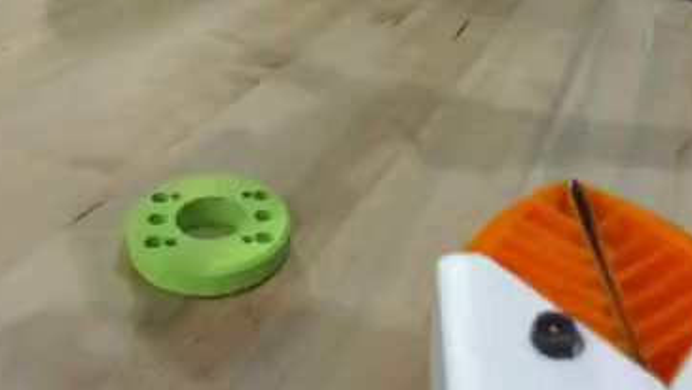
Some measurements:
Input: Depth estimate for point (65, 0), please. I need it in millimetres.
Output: It's 664 mm away.
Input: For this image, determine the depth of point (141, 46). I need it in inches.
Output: Looks like 23.7 in.
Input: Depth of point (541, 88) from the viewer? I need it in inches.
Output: Roughly 23.3 in from the viewpoint.
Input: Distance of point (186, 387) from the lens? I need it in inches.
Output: Point (186, 387) sits about 13.2 in away.
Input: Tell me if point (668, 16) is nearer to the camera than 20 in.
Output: no
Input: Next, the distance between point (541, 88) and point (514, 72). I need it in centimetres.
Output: The distance is about 3.2 cm.
